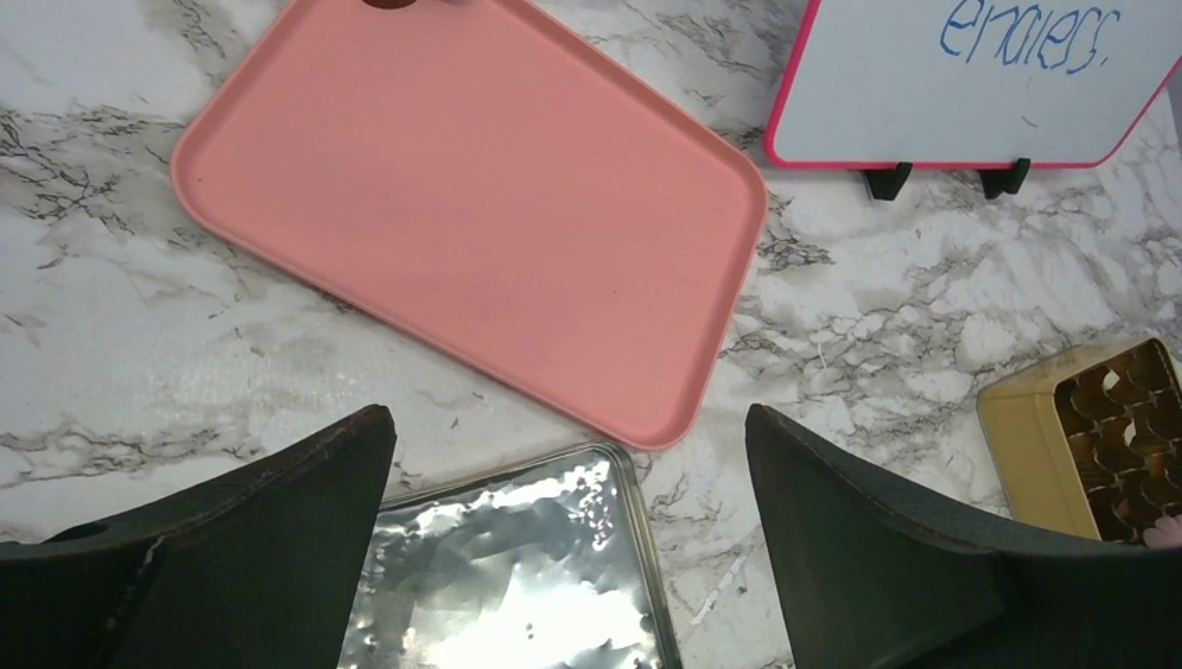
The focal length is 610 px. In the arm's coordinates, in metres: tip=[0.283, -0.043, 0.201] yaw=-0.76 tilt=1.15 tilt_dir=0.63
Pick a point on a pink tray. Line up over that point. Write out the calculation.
Pink tray: pixel (428, 154)
Going straight down, the gripper lands at: (442, 456)
Gap right in the picture ≈ -0.019 m
Gap up in the picture ≈ 0.167 m
Picture right, in the arm's axes = (cos(yaw), sin(yaw)) = (cos(-0.76), sin(-0.76)) = (0.725, -0.689)
Picture up, in the arm's axes = (-sin(yaw), cos(yaw)) = (0.689, 0.725)
Move = gap right × picture right + gap up × picture up = -0.019 × (0.725, -0.689) + 0.167 × (0.689, 0.725) = (0.101, 0.134) m
Target = tip + move = (0.283, -0.043) + (0.101, 0.134) = (0.384, 0.091) m
Length of the move = √(0.101² + 0.134²) = 0.168 m
Lined up already (within 0.02 m)? 0.168 ≥ 0.02, so no
